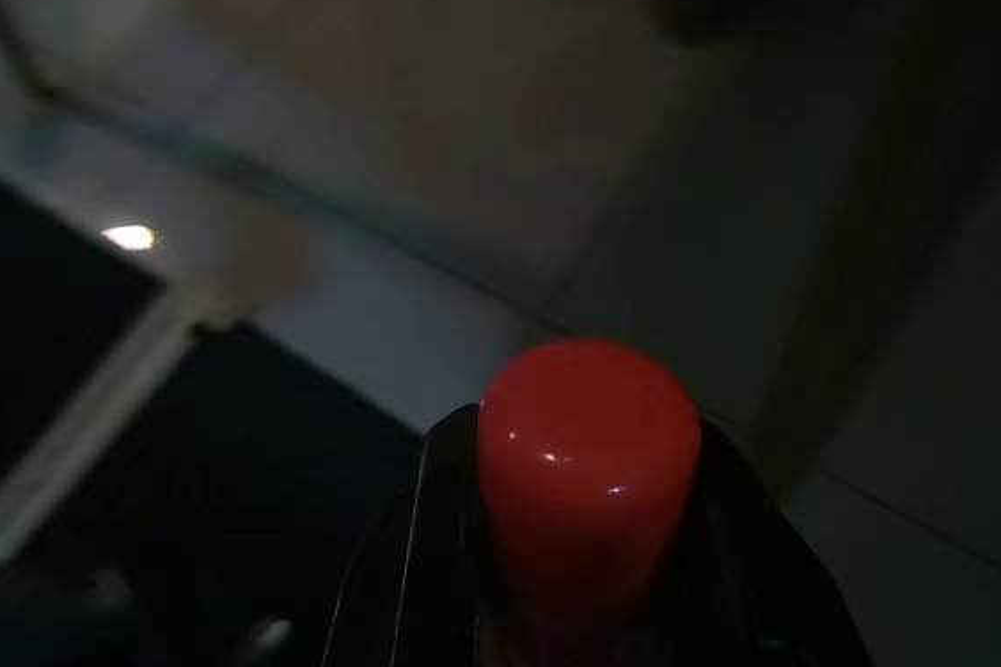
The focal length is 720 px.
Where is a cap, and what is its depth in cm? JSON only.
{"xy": [588, 446], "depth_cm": 6.9}
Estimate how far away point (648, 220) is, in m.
0.816
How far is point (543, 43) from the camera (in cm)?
90.8
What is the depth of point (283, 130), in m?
0.897
